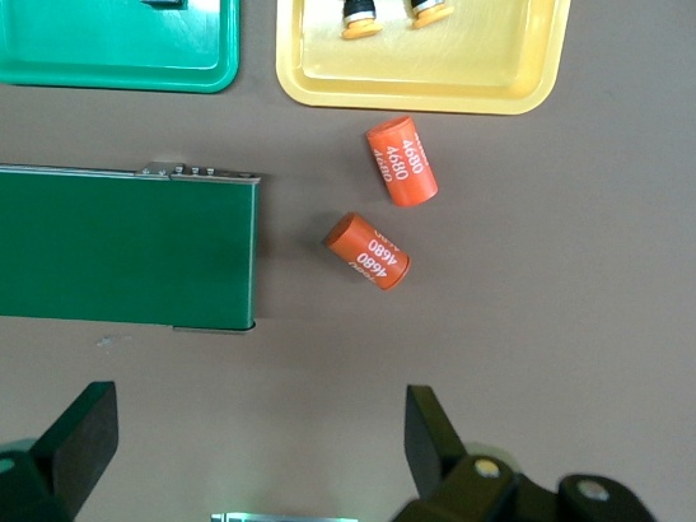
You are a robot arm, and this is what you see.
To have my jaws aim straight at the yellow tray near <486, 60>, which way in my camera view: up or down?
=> up
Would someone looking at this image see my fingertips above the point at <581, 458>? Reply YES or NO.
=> YES
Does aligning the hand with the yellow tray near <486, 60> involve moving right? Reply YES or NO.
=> YES
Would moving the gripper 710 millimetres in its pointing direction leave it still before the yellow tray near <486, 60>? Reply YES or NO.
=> NO
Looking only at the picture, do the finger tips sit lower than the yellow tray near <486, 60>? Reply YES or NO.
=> YES
